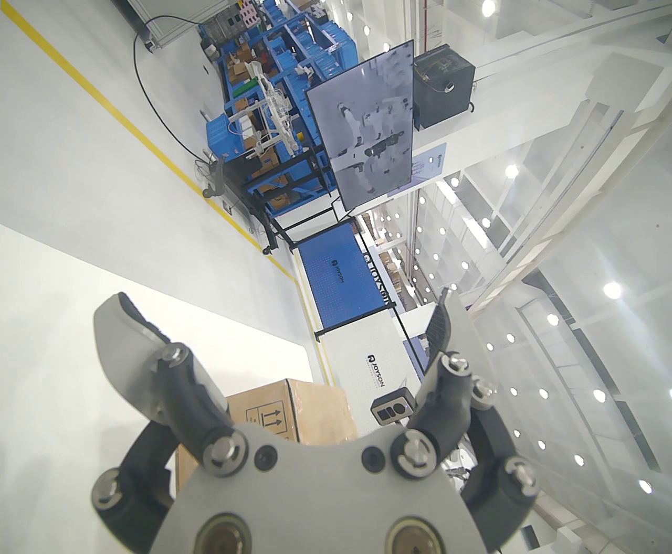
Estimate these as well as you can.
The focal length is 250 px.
How far is it from pixel 258,385 over to pixel 322,45, in metres?

4.98 meters

Tell me how far it is between pixel 569,366 and pixel 549,166. Give it in metres.

3.78 meters

How far away does pixel 569,366 sit from the point where this was shot, in metres?

4.57 meters

Tell me: pixel 258,385 or pixel 289,61, which is nearer the camera?

pixel 258,385

Find the distance between pixel 550,365 and the camera. Give it in metres.

4.96 meters

How far is pixel 582,196 from where the picture was taken, in metres?

3.48 meters

What's the z-distance of pixel 322,45 from the camera, in metres?

3.69 meters

